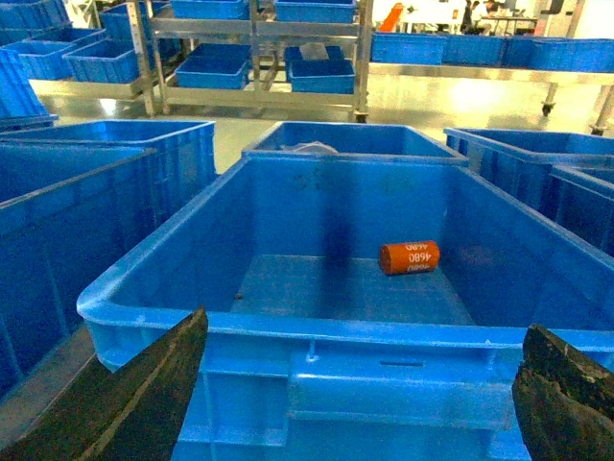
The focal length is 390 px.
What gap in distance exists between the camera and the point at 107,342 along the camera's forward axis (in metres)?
0.191

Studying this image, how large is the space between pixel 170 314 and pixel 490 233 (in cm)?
35.0

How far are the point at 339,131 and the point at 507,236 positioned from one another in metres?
0.683

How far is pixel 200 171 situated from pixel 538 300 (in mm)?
774

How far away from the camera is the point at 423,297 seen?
51.0 centimetres

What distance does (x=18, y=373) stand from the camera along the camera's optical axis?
0.337 meters

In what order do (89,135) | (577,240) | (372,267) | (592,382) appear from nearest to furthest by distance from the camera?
1. (592,382)
2. (577,240)
3. (372,267)
4. (89,135)

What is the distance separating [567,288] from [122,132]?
42.13 inches

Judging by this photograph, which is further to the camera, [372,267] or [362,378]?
[372,267]

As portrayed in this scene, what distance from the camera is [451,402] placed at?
0.178m

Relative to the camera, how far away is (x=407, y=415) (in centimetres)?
18.0

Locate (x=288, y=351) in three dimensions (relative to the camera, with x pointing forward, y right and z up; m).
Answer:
(0.180, -0.012, -0.052)

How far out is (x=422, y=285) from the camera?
1.758 feet

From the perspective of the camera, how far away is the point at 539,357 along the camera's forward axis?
0.302 feet

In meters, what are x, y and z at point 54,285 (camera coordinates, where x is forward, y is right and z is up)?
(0.384, -0.260, -0.046)

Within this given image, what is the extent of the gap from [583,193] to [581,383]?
1.738ft

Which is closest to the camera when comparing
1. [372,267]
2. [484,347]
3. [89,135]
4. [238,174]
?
[484,347]

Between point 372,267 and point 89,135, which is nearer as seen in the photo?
point 372,267

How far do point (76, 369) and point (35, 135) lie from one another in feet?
2.172

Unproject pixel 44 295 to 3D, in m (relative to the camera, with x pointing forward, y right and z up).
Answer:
(0.373, -0.262, -0.054)

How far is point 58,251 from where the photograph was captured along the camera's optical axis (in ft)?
1.281

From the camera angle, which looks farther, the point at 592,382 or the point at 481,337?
the point at 481,337

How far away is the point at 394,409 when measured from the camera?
0.181m
